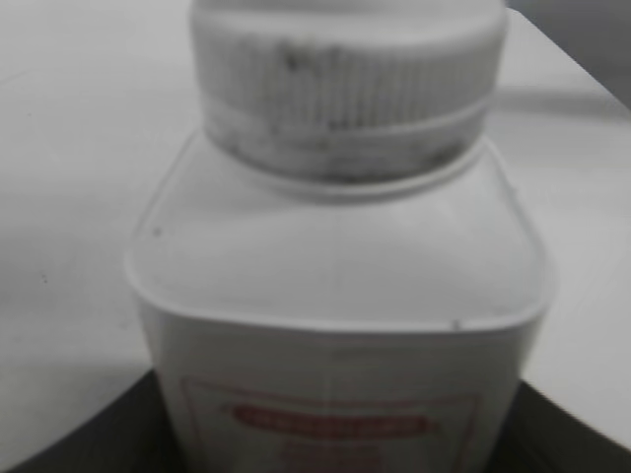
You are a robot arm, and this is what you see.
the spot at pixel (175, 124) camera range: 0.274 m.
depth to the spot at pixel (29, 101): 0.285 m.
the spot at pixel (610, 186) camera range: 0.249 m.
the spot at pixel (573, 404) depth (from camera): 0.147 m.
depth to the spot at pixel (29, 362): 0.147 m.
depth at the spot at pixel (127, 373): 0.146 m.
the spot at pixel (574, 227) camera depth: 0.218 m.
